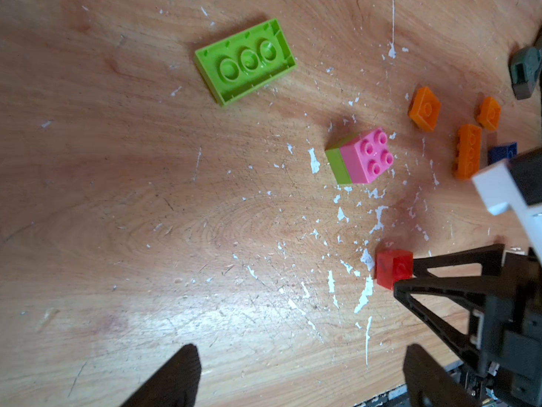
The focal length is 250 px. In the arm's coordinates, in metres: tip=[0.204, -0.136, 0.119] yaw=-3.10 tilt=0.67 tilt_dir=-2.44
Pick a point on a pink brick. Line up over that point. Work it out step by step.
Pink brick: pixel (366, 156)
Going straight down, the gripper lands at: (225, 279)
Error right in the image ≈ 0.099 m
Error up in the image ≈ 0.084 m
Image right, in the arm's axes = (cos(yaw), sin(yaw)) = (cos(-3.10), sin(-3.10)) = (-0.999, -0.042)
Image up, in the arm's axes = (-sin(yaw), cos(yaw)) = (0.042, -0.999)
Move = error right × image right + error up × image up = 0.099 × (-0.999, -0.042) + 0.084 × (0.042, -0.999) = (-0.095, -0.088) m
Goal = tip + move = (0.204, -0.136) + (-0.095, -0.088) = (0.109, -0.224) m
Distance to move = √((-0.095)² + (-0.088)²) = 0.129 m
Lined up to begin with (within 0.02 m)? 0.129 ≥ 0.02, so no
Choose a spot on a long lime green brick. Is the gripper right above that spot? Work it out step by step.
Long lime green brick: pixel (238, 63)
Going straight down, the gripper lands at: (225, 279)
Error right in the image ≈ 0.010 m
Error up in the image ≈ 0.139 m
Image right, in the arm's axes = (cos(yaw), sin(yaw)) = (cos(-3.10), sin(-3.10)) = (-0.999, -0.042)
Image up, in the arm's axes = (-sin(yaw), cos(yaw)) = (0.042, -0.999)
Move = error right × image right + error up × image up = 0.010 × (-0.999, -0.042) + 0.139 × (0.042, -0.999) = (-0.004, -0.139) m
Goal = tip + move = (0.204, -0.136) + (-0.004, -0.139) = (0.200, -0.275) m
Distance to move = √((-0.004)² + (-0.139)²) = 0.139 m
Lined up (within 0.02 m)? 0.139 ≥ 0.02, so no
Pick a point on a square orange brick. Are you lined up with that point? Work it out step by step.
Square orange brick: pixel (423, 113)
Going straight down, the gripper lands at: (225, 279)
Error right in the image ≈ 0.208 m
Error up in the image ≈ 0.135 m
Image right, in the arm's axes = (cos(yaw), sin(yaw)) = (cos(-3.10), sin(-3.10)) = (-0.999, -0.042)
Image up, in the arm's axes = (-sin(yaw), cos(yaw)) = (0.042, -0.999)
Move = error right × image right + error up × image up = 0.208 × (-0.999, -0.042) + 0.135 × (0.042, -0.999) = (-0.202, -0.144) m
Goal = tip + move = (0.204, -0.136) + (-0.202, -0.144) = (0.002, -0.280) m
Distance to move = √((-0.202)² + (-0.144)²) = 0.248 m
Lined up (within 0.02 m)? 0.248 ≥ 0.02, so no
